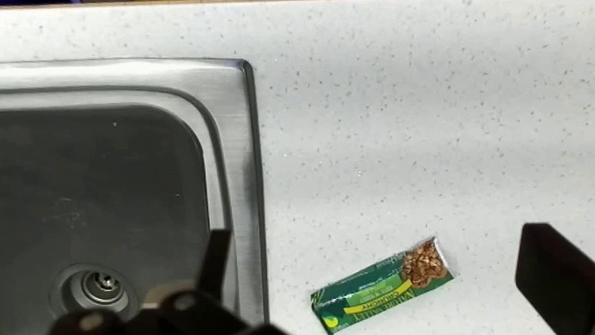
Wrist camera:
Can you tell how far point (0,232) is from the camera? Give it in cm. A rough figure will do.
61 cm

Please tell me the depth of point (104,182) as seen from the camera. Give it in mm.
593 mm

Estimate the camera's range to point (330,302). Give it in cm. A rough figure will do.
50 cm

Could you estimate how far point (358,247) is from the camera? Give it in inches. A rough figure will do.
19 in

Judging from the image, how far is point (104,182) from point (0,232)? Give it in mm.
148 mm

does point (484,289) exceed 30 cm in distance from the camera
yep

